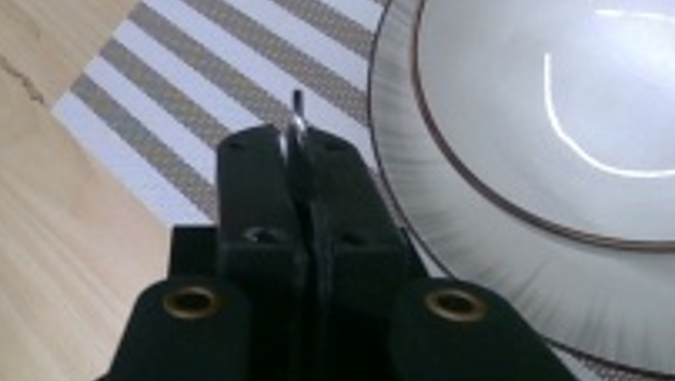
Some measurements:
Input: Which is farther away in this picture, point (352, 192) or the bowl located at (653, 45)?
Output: That's the bowl located at (653, 45).
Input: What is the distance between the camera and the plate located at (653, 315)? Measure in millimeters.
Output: Its depth is about 233 mm.
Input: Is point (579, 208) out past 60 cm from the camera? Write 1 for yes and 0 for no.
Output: 0
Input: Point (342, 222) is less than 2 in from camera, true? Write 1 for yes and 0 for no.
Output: 0
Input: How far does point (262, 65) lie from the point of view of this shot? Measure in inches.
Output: 12.3 in.
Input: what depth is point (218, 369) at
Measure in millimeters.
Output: It's about 62 mm away.
